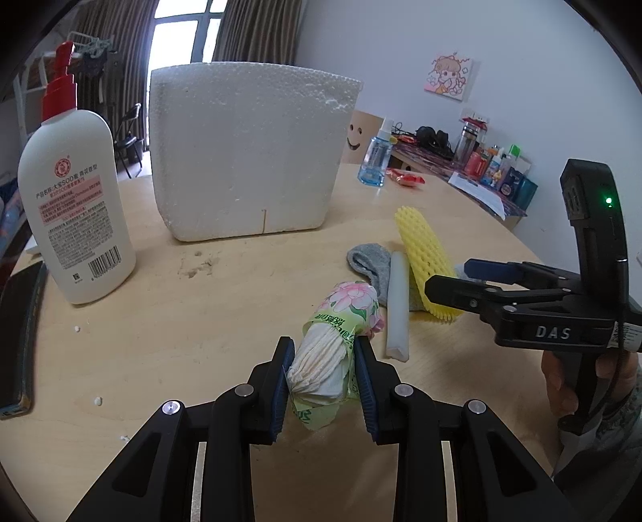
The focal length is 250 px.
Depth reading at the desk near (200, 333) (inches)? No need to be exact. 6
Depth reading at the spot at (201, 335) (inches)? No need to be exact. 6
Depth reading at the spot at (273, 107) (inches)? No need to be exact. 6
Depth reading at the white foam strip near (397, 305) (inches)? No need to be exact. 7
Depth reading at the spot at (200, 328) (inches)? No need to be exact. 6
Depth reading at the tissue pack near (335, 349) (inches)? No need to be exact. 4
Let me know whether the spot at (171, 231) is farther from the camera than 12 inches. no
